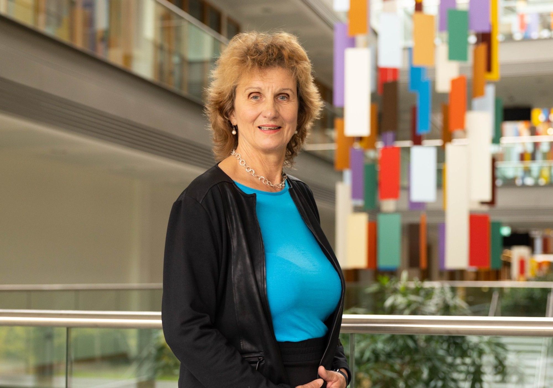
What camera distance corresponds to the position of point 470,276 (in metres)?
29.9

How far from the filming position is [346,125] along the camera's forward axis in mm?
7691

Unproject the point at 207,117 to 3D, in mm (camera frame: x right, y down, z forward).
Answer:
(-195, -217, 1879)

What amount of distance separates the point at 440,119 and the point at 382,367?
54.1 feet

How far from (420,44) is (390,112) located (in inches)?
37.3

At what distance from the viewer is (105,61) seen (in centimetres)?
852

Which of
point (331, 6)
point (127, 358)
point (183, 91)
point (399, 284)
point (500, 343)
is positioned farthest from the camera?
point (331, 6)

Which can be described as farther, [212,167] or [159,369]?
[159,369]

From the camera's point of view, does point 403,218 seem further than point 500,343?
Yes

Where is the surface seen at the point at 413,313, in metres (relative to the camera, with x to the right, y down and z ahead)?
(1.29, 1.13, 6.27)

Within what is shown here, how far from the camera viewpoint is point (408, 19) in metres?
14.7

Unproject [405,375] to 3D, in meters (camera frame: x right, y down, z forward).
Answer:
(0.85, 1.20, 4.39)

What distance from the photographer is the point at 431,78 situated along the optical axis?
49.1 ft

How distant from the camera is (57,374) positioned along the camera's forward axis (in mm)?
4441

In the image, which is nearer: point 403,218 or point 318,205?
point 318,205

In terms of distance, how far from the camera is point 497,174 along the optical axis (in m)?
20.0

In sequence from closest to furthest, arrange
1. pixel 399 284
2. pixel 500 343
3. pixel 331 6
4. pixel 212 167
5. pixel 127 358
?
pixel 212 167
pixel 500 343
pixel 127 358
pixel 399 284
pixel 331 6

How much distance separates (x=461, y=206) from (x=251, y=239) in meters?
7.08

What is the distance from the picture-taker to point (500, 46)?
1477 cm

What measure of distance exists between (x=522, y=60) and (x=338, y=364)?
14246 mm

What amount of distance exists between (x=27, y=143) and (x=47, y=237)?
2730 millimetres

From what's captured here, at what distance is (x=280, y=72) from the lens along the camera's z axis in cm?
167

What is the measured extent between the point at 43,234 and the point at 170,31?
4211 mm
